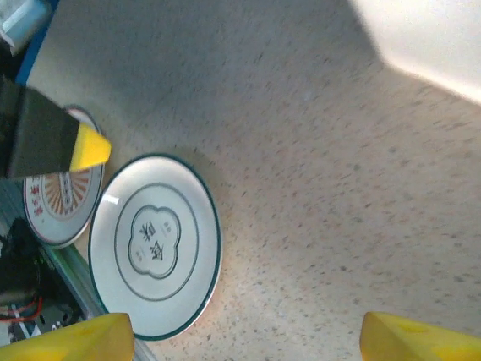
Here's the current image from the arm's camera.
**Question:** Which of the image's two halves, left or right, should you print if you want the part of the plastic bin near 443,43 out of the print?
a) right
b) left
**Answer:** b

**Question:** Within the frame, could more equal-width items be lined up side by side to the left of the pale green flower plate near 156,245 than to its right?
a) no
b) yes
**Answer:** a

